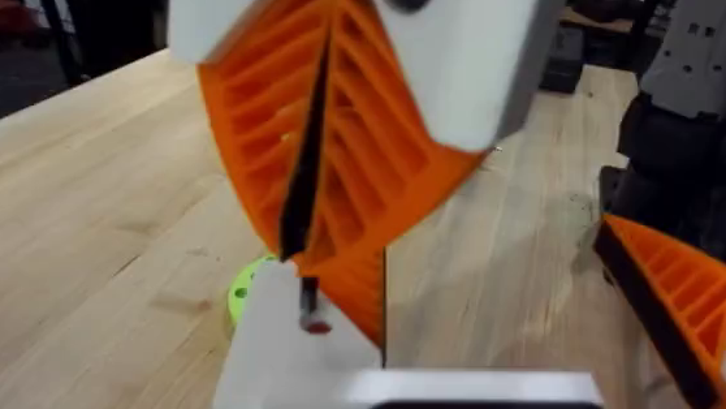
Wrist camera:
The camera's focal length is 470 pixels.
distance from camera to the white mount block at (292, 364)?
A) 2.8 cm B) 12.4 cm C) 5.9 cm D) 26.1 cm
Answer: B) 12.4 cm
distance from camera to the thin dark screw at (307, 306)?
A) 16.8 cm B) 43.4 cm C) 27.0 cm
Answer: A) 16.8 cm
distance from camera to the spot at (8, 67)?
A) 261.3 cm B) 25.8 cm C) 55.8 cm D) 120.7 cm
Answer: A) 261.3 cm
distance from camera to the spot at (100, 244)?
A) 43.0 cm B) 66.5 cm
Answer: A) 43.0 cm
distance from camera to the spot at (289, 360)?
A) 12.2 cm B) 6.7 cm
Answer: A) 12.2 cm
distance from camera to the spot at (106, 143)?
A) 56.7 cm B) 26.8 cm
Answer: A) 56.7 cm
